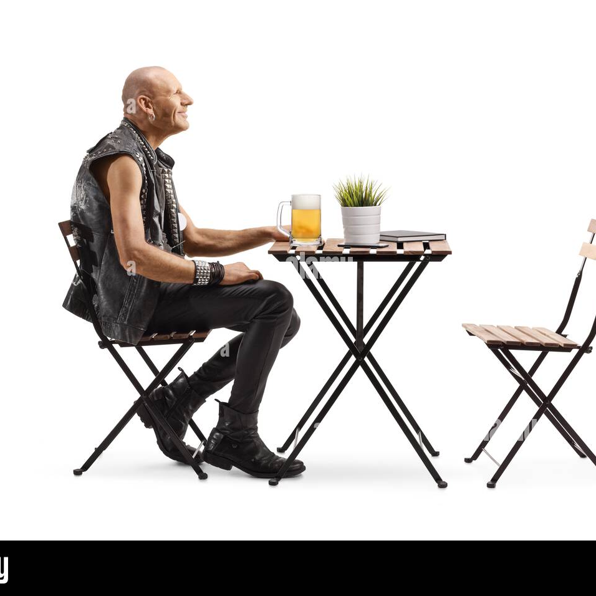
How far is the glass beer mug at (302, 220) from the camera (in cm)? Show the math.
Endpoints: (299, 193), (299, 246)
Physical size ≈ 23.6 cm
Apparent size = 246 − 193 = 53 px
Focal length ≈ 1120 px
Distance = focal length × physical size / apparent size = 1120 × 23.6 / 53 = 498.7 cm
